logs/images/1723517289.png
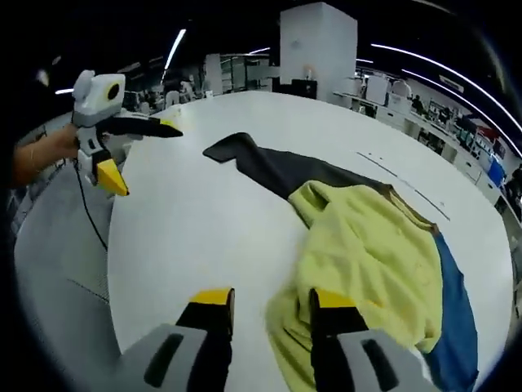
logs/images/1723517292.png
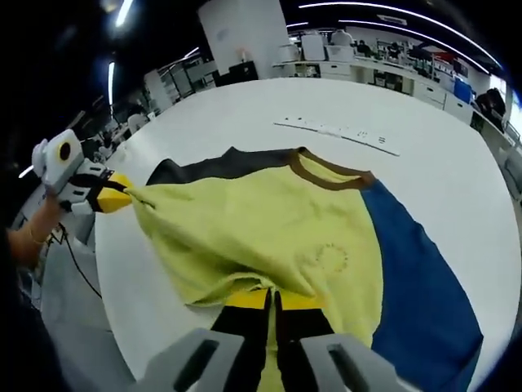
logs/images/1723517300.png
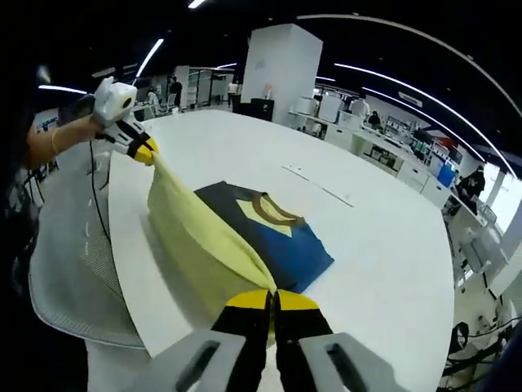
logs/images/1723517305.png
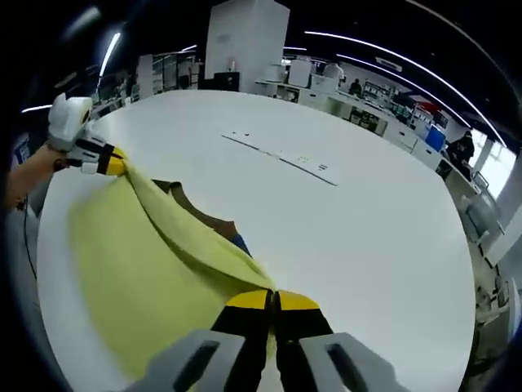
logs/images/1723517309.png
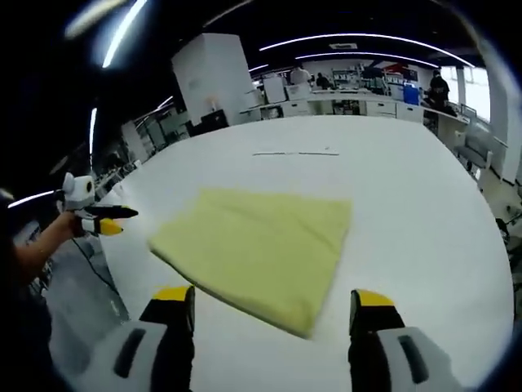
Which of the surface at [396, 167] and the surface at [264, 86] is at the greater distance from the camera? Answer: The surface at [264, 86]
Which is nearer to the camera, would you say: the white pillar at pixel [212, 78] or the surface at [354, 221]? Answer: The surface at [354, 221]
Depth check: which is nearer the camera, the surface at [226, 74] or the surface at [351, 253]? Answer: The surface at [351, 253]
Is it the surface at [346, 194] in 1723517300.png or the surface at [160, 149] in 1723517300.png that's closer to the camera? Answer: The surface at [346, 194] in 1723517300.png
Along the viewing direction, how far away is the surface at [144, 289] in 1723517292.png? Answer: Roughly 18.7 centimeters
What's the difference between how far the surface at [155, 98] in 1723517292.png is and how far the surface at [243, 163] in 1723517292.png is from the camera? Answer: Roughly 331.3 centimeters
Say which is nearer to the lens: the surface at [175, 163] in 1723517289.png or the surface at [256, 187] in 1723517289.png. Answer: The surface at [256, 187] in 1723517289.png
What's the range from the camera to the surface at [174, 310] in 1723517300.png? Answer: Roughly 18.8 centimeters
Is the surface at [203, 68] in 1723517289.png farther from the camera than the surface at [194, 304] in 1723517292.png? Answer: Yep
